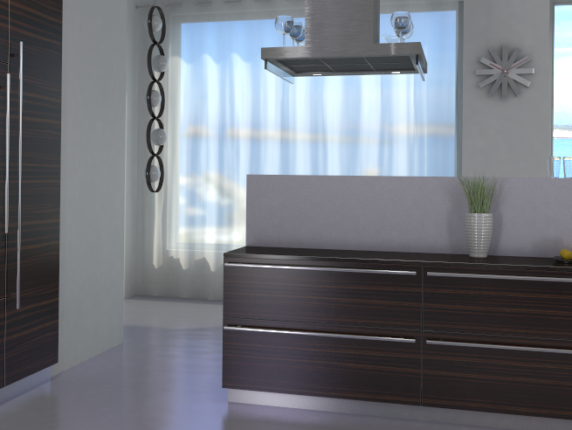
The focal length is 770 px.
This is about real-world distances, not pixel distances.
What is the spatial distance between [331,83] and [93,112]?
2993 millimetres

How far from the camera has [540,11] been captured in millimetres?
7118

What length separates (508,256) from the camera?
447cm

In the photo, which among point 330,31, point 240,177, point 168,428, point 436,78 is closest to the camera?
point 168,428

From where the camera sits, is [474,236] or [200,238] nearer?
[474,236]

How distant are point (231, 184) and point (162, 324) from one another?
1836 mm

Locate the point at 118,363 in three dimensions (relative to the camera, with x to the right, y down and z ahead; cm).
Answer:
(-115, 101, 530)

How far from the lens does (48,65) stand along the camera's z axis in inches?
181

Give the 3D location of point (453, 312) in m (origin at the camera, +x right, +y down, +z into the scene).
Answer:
(0.87, 0.50, 4.13)

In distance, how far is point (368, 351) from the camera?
4231 mm

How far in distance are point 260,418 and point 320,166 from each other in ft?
12.7

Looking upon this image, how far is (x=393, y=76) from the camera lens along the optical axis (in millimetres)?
7537

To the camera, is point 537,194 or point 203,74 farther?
point 203,74

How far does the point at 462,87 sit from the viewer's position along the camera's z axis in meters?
7.55

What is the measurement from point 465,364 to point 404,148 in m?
3.65

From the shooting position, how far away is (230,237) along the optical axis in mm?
7968

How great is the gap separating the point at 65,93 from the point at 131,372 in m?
1.87

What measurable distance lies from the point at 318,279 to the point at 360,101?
12.2 feet

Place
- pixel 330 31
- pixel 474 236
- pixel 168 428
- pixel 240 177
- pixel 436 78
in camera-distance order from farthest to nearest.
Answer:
1. pixel 240 177
2. pixel 436 78
3. pixel 330 31
4. pixel 474 236
5. pixel 168 428

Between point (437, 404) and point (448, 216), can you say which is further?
point (448, 216)

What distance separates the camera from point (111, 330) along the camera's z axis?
5.74 metres

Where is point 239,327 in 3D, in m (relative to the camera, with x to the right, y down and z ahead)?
(-0.26, 0.62, 4.34)

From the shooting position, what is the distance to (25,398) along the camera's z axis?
443 centimetres
